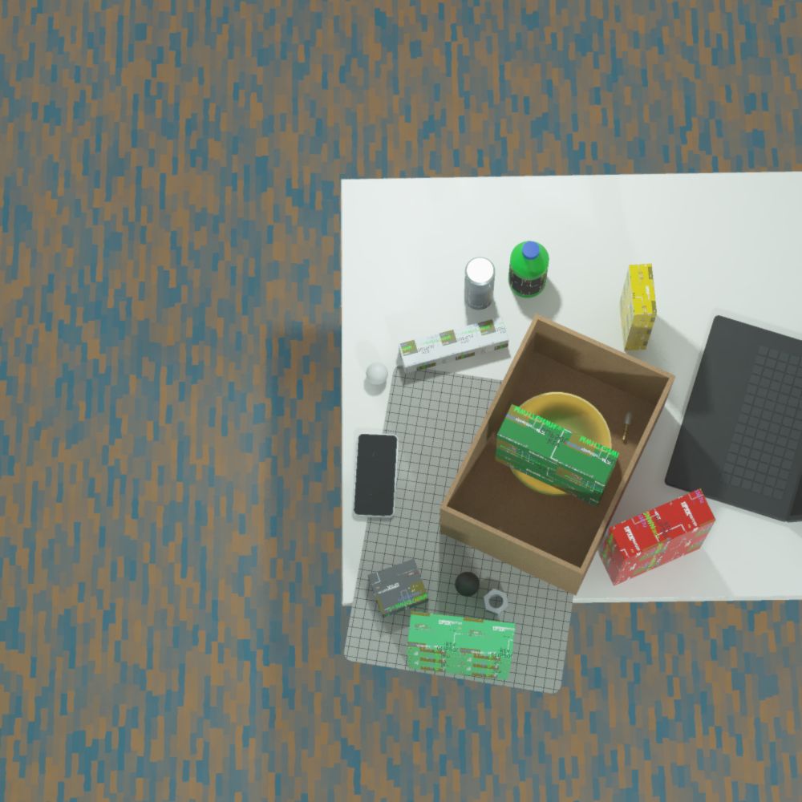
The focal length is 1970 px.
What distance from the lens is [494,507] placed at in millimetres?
3434

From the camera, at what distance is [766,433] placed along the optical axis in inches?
136.10

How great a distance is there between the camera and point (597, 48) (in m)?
4.475

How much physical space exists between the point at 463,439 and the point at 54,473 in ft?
3.669

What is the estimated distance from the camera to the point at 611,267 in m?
3.569

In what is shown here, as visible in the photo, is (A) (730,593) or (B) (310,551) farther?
(B) (310,551)

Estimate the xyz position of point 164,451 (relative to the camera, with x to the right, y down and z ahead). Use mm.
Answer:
(-505, 107, 4208)

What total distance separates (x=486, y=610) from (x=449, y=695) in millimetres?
714

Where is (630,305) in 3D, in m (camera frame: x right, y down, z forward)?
(0.394, -0.164, 3.378)

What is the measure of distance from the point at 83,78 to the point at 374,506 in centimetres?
154.3

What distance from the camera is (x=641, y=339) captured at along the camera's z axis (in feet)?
11.374

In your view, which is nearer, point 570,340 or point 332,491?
point 570,340

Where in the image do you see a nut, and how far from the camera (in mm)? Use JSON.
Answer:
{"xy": [500, 595], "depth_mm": 3371}

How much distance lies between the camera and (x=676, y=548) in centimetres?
330.4

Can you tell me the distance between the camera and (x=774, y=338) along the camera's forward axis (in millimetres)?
3511

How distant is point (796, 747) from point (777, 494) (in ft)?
2.635

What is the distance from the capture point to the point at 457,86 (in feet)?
14.610

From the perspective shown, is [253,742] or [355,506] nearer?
[355,506]
